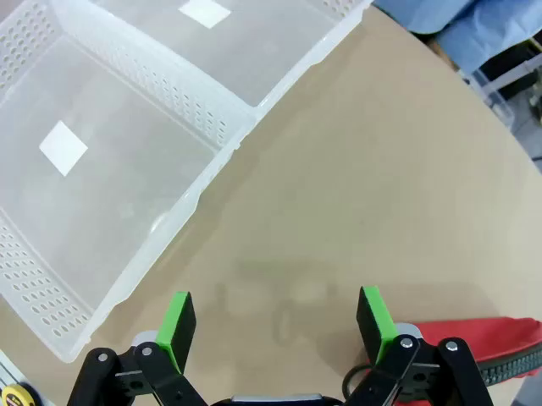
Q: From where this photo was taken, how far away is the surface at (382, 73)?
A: Roughly 0.308m
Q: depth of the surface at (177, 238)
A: Roughly 0.252m
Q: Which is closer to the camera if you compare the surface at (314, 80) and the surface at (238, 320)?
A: The surface at (238, 320)
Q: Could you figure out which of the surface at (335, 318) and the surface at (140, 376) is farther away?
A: The surface at (335, 318)
